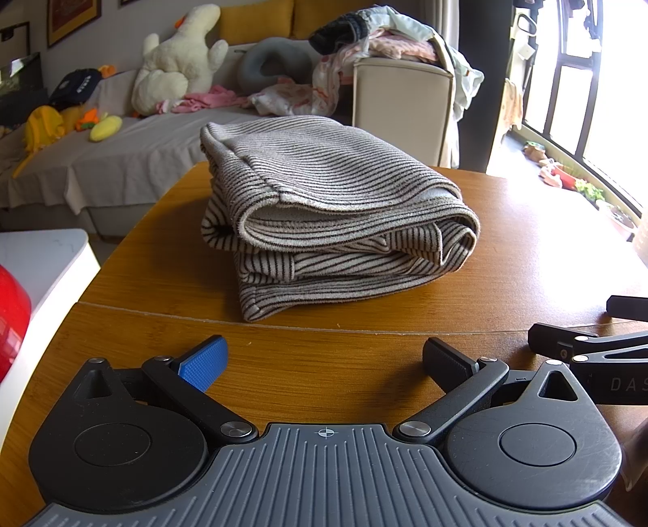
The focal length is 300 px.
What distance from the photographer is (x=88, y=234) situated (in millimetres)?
999

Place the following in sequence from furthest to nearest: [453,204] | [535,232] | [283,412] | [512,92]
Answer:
[512,92]
[535,232]
[453,204]
[283,412]

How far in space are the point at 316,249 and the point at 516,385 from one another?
0.116 meters

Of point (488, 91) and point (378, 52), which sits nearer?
point (378, 52)

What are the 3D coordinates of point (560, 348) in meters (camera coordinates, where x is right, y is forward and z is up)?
(0.117, 0.112, -0.039)

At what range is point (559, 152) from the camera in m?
2.097

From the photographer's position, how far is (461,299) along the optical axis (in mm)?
181

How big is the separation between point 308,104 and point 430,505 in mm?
861

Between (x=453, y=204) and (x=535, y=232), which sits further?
(x=535, y=232)

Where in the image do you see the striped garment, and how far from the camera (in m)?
(325,211), 0.145 m

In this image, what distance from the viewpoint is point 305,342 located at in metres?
0.157

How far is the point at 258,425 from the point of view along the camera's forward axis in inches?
4.76

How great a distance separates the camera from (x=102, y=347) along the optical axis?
0.145 metres

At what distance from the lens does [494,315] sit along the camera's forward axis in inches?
6.69

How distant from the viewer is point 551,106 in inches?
87.18

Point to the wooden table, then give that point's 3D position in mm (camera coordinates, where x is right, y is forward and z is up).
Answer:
(507, 251), at (155, 223, 14)

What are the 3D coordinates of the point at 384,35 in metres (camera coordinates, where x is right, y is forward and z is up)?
(0.150, 0.576, 0.575)

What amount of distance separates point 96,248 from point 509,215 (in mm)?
1362

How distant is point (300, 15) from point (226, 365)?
150.2 centimetres
